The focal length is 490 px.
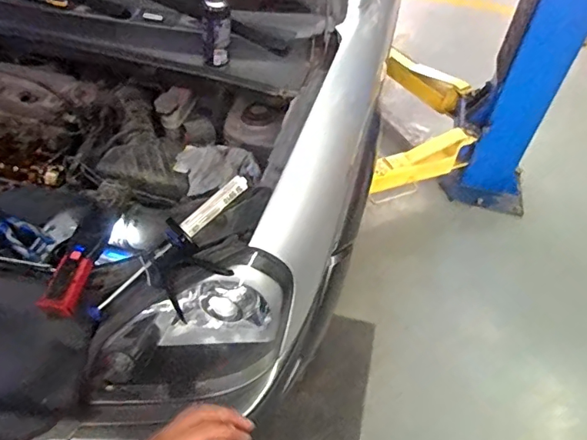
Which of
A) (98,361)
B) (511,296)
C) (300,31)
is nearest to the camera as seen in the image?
(98,361)

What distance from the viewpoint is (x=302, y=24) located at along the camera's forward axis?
129.7 centimetres

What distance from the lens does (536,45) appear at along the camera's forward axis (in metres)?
2.137

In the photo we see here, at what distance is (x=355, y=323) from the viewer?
6.328 ft

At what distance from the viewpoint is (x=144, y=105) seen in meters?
1.289

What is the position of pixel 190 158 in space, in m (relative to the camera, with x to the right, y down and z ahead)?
(-0.242, -0.144, 1.157)

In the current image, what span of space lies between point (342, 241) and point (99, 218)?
567 mm

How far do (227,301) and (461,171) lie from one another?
6.349ft

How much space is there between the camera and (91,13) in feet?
4.260

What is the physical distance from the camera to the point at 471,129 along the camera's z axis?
239.7 cm

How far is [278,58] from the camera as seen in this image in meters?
1.290

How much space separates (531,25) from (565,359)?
145.3 centimetres

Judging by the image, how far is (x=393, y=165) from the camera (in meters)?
2.253

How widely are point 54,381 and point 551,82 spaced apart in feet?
7.324

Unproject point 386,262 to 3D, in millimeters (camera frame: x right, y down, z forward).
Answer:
(416, 193, 2192)

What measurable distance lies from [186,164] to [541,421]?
5.748 ft

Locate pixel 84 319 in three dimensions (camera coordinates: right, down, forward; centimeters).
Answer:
(-37.2, 17.8, 86.5)

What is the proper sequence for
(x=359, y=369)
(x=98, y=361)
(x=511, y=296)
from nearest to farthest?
1. (x=98, y=361)
2. (x=359, y=369)
3. (x=511, y=296)

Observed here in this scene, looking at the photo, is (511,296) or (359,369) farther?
(511,296)

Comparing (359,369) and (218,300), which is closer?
(218,300)

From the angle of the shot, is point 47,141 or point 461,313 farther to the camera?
point 461,313

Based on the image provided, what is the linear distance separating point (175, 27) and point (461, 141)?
1503mm

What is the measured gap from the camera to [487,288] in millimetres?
2312
